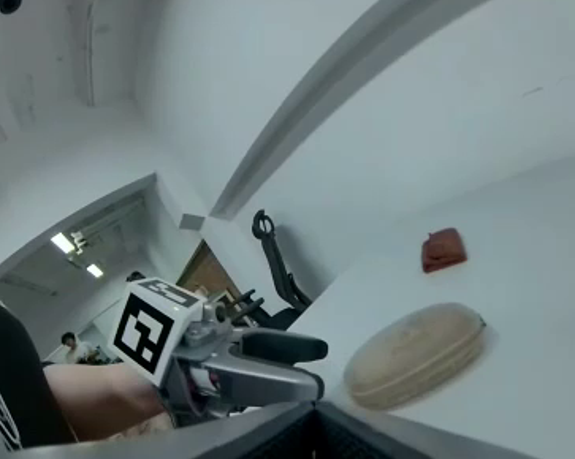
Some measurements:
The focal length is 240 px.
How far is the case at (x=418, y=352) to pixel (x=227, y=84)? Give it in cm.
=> 150.0
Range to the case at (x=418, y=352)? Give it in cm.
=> 18.1
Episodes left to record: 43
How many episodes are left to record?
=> There are 43 episodes left to record.
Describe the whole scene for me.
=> A tilted view shows a gripper beside a white surface, with a tan, rounded oblong object and a small reddish-brown item that looks like folded cloth resting on it. A block with a black-and-white square marker is on the left, next to part of a bare arm. Behind are white walls, a black chair-like object, ceiling lights and a person in the distance.
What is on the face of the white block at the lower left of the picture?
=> A black-and-white square marker
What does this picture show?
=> It shows a gripper near a white table that holds a tan oblong object and a small reddish-brown item, in a room with white walls.
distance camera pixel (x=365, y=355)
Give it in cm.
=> 21.8
